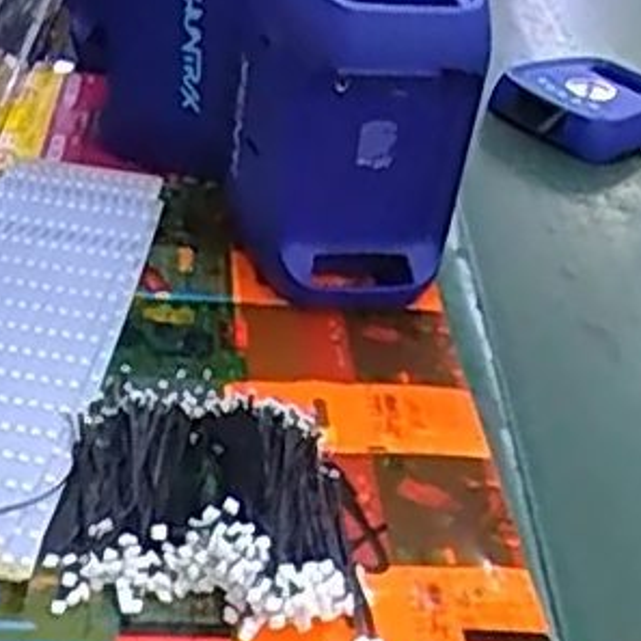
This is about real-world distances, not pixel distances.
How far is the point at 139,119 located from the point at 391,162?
0.305 metres

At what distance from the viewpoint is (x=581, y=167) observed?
3.757ft

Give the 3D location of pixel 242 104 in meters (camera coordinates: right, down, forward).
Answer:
(-0.055, -0.151, 0.854)

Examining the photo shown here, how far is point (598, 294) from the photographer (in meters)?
0.975

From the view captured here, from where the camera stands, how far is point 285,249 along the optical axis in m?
0.872

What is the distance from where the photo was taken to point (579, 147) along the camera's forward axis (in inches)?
46.12

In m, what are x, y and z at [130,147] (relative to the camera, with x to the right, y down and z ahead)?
(-0.170, -0.154, 1.083)

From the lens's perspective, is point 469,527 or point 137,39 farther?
point 137,39

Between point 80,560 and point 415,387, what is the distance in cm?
27.3

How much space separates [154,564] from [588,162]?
66.3 cm

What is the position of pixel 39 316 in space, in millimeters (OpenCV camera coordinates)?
(-197, -3, 840)

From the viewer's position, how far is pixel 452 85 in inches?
31.47

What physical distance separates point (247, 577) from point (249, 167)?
0.341m

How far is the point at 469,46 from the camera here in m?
0.776

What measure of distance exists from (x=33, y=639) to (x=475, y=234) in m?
0.560

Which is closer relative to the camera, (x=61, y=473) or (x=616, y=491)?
(x=61, y=473)

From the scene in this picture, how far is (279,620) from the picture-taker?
0.626 meters

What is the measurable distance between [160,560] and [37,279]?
0.297 meters

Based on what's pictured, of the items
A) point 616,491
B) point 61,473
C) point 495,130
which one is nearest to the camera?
point 61,473

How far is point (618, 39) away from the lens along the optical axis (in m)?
1.711

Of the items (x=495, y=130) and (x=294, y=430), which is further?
(x=495, y=130)

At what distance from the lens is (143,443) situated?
737 mm

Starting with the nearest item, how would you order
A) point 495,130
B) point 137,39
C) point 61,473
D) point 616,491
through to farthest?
point 61,473 → point 616,491 → point 137,39 → point 495,130
